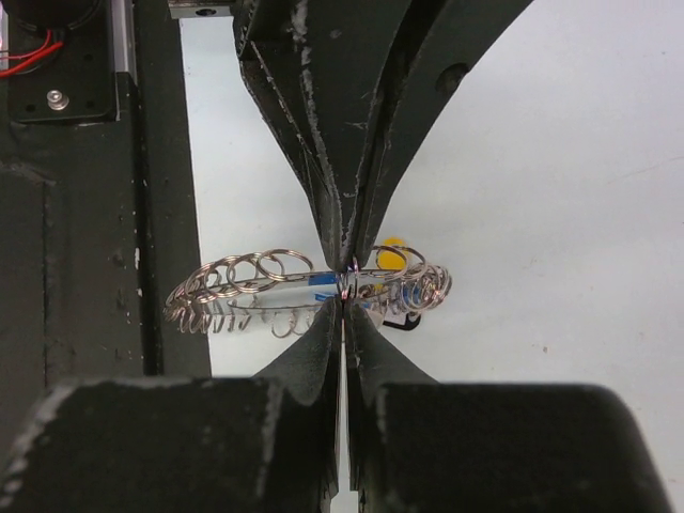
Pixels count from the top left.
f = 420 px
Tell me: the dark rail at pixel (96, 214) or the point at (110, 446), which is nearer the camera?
the point at (110, 446)
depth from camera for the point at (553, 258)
33.8 cm
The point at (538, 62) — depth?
38.1 cm
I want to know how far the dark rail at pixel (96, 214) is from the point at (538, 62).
39.4 cm
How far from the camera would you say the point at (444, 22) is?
8.5 cm
